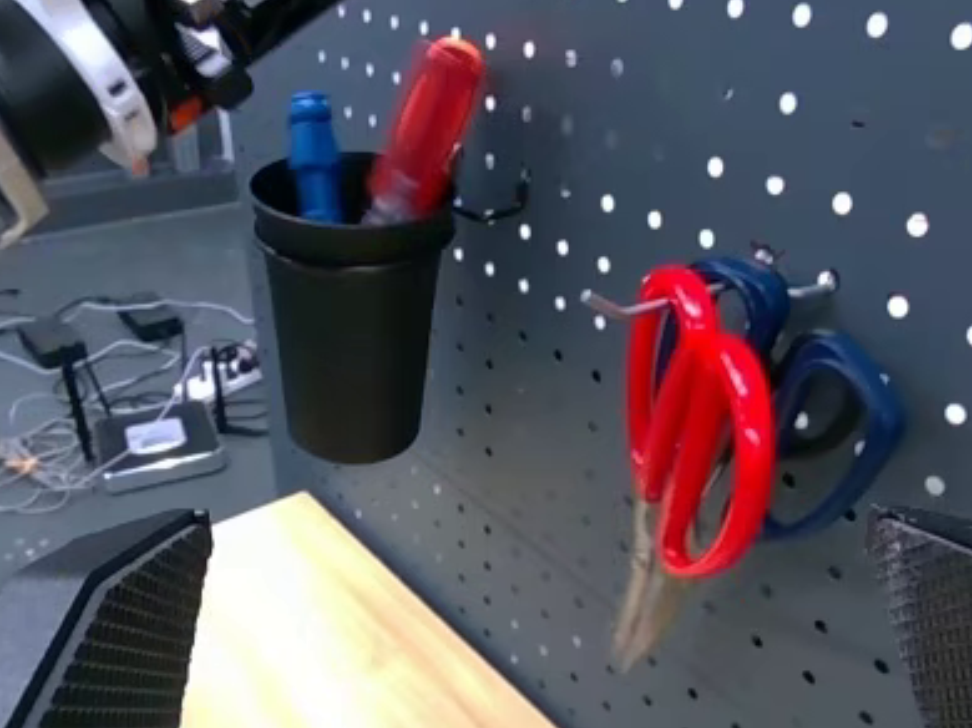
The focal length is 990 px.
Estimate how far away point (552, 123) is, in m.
0.356
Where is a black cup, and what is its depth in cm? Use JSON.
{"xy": [347, 285], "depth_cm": 35.7}
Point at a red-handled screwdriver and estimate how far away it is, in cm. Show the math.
Pixel: (409, 180)
Endpoints: (392, 223), (465, 41)
Size in pixels = sqrt((465 - 392)**2 + (223 - 41)**2) = 196 px
True size ~ 6.8 cm
Distance from the camera = focal length * true size / size in pixels = 990 * 6.8 / 196 = 34.3 cm
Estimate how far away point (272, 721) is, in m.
0.511
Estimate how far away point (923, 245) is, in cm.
25.1
